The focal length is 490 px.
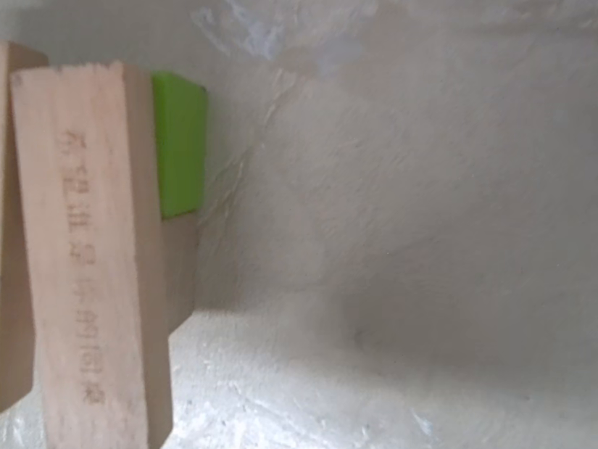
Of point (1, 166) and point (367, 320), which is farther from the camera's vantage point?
point (367, 320)

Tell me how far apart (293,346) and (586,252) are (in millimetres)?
75

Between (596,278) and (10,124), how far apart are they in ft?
0.449

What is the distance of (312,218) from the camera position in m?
0.132

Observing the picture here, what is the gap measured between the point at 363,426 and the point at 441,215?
0.057 m

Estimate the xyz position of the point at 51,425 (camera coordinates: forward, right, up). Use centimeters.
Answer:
(9.8, -5.3, -4.0)

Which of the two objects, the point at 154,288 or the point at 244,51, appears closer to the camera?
the point at 154,288

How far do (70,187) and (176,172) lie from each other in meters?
0.025

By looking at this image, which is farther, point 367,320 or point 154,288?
point 367,320

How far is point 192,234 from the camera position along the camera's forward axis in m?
0.130

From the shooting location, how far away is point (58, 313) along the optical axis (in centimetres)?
9.6

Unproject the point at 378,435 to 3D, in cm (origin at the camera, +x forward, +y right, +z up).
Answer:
(13.7, 2.0, -5.4)

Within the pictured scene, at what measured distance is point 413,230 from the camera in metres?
0.130

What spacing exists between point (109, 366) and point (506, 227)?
0.322ft

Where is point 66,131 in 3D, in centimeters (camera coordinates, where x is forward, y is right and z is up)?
(9.2, -4.6, 1.7)

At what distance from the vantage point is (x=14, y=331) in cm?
10.2

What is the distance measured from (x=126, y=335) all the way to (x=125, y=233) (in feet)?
0.064

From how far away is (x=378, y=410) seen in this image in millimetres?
136

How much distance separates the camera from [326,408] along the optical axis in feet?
0.450

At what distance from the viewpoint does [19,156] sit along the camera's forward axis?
93 millimetres

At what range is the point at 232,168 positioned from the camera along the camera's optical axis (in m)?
0.132
